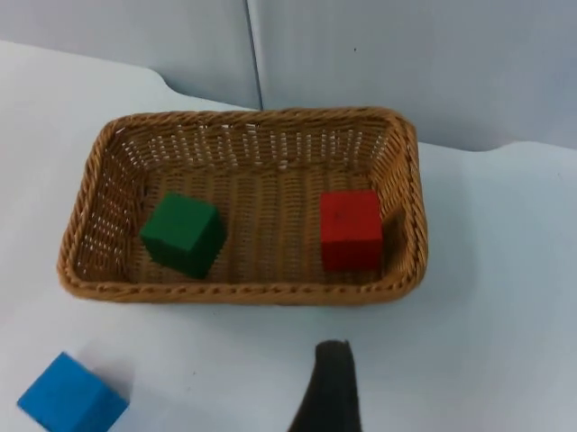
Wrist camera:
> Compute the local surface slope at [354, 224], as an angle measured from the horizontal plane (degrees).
1
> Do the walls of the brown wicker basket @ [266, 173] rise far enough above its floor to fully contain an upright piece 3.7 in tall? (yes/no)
no
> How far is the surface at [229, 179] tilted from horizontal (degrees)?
5
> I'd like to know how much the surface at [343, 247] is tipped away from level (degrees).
88
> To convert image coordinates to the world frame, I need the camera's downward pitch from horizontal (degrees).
56
